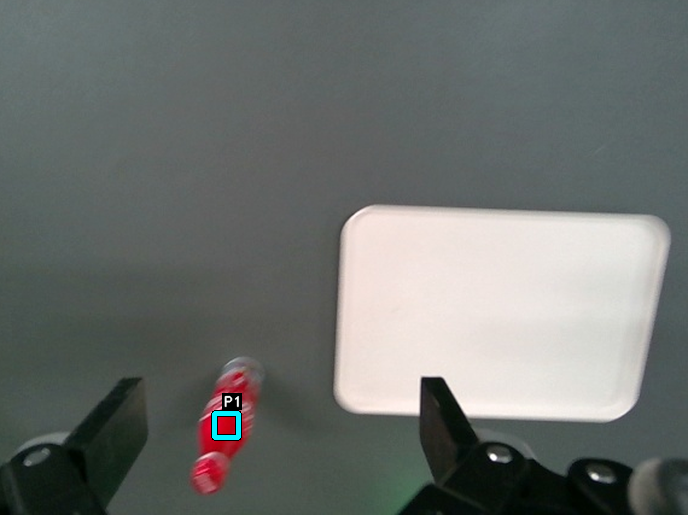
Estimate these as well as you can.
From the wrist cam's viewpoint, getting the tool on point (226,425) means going down.
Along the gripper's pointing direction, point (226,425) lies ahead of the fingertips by 316 mm.
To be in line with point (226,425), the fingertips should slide 78 mm to the left.
